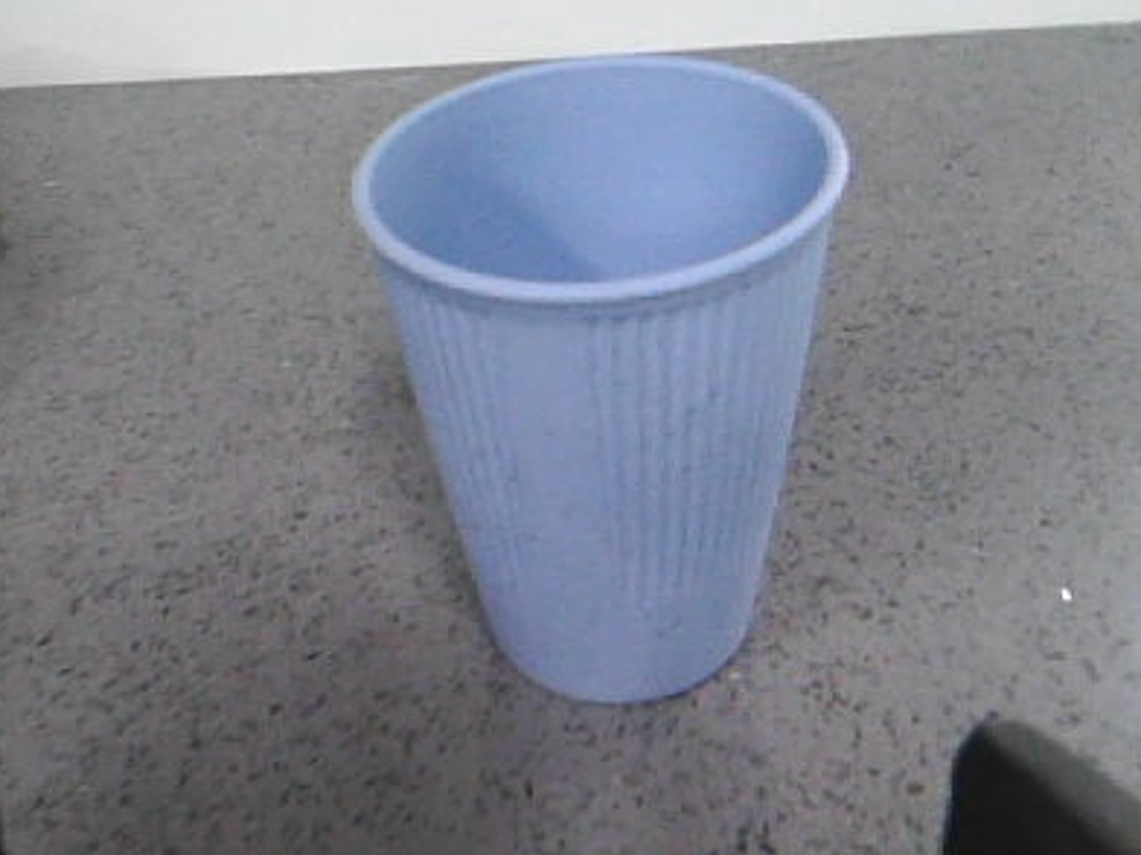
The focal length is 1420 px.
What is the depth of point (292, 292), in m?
0.420
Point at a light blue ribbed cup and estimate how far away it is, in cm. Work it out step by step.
Location: (598, 234)
Opposite edges: (563, 62), (746, 633)
Apparent span = √((746 - 563)² + (633 - 62)²) = 600 px
Physical span ≈ 11.7 cm
Depth = focal length × physical span / apparent span = 1420 × 11.7 / 600 = 27.7 cm
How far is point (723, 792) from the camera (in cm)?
26.5
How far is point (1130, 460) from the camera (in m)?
0.325
